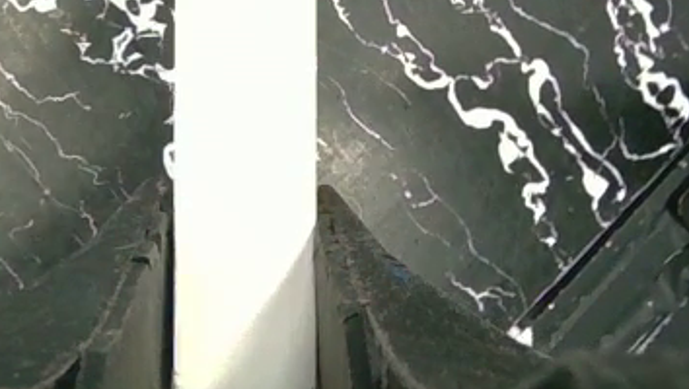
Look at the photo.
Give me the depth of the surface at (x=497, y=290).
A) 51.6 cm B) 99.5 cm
A) 51.6 cm
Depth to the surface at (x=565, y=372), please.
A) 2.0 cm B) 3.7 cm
B) 3.7 cm
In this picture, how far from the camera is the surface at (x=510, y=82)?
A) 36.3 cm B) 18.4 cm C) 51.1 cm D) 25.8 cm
C) 51.1 cm
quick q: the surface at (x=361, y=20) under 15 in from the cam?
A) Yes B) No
B) No
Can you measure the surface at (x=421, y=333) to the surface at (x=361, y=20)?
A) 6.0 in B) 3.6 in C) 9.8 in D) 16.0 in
D) 16.0 in
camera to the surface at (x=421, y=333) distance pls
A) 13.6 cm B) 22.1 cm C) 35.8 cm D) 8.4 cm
D) 8.4 cm
